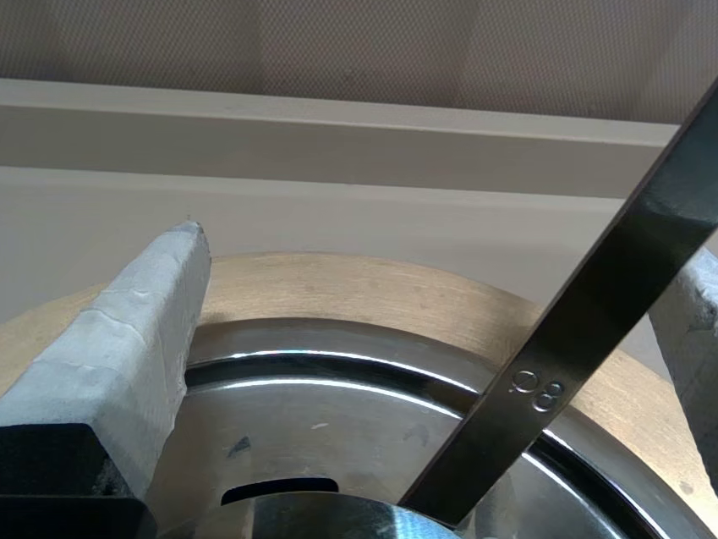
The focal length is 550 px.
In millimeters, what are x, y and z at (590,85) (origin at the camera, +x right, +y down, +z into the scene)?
(94, -74, 219)

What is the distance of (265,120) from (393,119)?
4.9cm

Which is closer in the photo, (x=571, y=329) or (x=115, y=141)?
(x=571, y=329)

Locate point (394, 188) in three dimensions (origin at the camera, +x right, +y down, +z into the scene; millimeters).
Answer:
(15, -34, 229)

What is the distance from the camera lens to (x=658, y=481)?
147 mm

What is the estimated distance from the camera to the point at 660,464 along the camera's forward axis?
0.150 m

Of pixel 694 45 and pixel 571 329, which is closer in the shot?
pixel 571 329

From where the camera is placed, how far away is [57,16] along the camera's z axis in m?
0.198

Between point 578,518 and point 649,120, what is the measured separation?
0.169 meters

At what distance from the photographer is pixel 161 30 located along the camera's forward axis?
20.2 centimetres

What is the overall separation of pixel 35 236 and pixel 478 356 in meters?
0.160

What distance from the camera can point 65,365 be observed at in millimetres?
83

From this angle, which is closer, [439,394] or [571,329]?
[571,329]

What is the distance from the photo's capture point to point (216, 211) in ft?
0.701

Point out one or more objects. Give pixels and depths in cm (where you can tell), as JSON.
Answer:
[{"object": "handle", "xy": [676, 211]}, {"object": "knob", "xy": [346, 534]}, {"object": "lid", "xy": [303, 415], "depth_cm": 15.8}]

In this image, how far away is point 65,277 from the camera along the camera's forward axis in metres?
0.188

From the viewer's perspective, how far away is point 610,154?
218 millimetres

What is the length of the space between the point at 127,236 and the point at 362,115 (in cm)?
9.9
